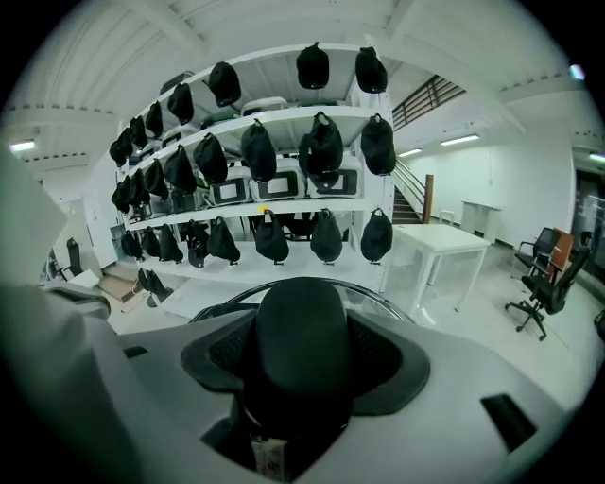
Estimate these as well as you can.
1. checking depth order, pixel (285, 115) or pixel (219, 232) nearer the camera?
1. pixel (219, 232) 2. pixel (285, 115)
2
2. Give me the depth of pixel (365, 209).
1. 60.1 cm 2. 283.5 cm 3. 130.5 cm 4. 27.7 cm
1
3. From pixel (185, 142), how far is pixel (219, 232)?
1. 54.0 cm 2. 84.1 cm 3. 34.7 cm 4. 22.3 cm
1
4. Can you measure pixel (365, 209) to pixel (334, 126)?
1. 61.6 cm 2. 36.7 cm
2
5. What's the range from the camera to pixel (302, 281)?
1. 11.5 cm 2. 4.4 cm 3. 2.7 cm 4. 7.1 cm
1
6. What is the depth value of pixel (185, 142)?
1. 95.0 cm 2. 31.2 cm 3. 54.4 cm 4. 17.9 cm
3
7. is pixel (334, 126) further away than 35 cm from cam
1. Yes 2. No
1
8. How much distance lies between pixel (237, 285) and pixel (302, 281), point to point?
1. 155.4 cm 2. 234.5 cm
1
